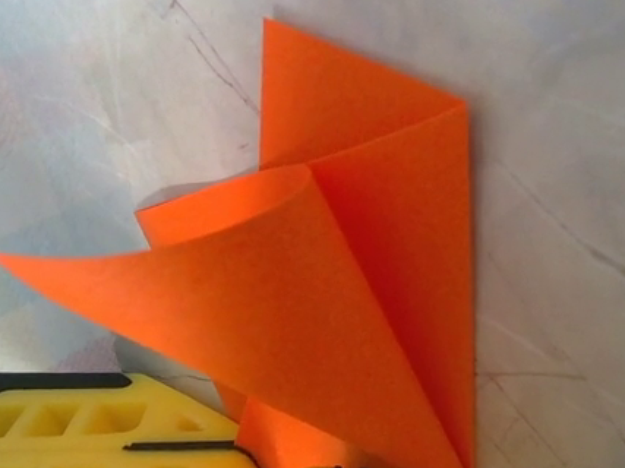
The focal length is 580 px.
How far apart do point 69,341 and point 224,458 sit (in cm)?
7.5

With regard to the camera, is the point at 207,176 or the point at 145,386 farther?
the point at 145,386

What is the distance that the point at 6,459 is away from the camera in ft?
0.32

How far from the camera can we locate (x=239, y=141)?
0.255ft

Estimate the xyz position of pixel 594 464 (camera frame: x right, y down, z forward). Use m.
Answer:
(0.031, 0.026, 0.060)

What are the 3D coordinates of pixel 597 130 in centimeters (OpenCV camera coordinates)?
(2.4, -0.9, 4.8)

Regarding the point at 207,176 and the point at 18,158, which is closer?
the point at 207,176

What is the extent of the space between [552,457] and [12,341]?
0.582ft

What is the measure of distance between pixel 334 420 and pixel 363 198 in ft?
0.10

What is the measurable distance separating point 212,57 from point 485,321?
46mm

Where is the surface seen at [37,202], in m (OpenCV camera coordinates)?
(-0.060, -0.007, 0.129)

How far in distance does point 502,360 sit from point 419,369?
0.42 inches

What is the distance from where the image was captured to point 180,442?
101mm

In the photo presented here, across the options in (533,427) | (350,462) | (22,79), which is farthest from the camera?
(22,79)

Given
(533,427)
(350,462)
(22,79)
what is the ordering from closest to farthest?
1. (533,427)
2. (350,462)
3. (22,79)

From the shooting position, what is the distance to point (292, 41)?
6.4cm

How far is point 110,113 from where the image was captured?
95 mm

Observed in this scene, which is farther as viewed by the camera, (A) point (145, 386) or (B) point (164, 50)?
(A) point (145, 386)

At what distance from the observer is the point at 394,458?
0.07 metres

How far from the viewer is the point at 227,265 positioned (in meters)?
0.07

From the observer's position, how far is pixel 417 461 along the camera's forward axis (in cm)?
7.3

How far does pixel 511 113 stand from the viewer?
52 millimetres
